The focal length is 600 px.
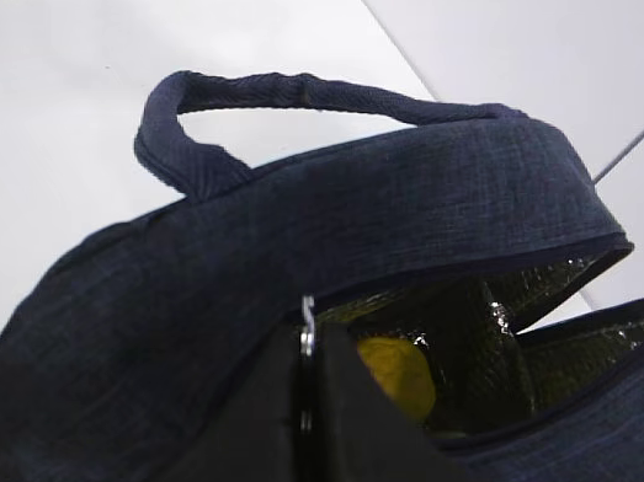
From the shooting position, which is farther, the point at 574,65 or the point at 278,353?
the point at 574,65

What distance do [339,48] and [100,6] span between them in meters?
0.202

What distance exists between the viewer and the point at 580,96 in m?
0.408

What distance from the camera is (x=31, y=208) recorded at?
356mm

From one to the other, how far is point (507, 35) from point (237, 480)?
442mm

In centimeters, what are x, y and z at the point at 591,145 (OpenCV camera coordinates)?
(18.0, -6.4, 41.0)

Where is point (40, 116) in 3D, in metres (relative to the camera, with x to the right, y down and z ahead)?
(-0.185, -0.082, 0.396)

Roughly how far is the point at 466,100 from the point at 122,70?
0.882 feet

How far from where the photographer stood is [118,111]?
41.9 cm

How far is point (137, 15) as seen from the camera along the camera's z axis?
48.3 cm

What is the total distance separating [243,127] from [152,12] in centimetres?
13.3

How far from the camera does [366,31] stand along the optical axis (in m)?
0.571

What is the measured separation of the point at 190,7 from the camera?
509 millimetres

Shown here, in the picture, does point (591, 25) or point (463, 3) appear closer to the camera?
point (591, 25)

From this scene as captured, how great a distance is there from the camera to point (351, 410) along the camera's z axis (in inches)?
3.37

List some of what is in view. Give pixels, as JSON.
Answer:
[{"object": "yellow lemon", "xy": [397, 375]}]

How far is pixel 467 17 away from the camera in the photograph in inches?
18.71

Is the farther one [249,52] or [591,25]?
[249,52]
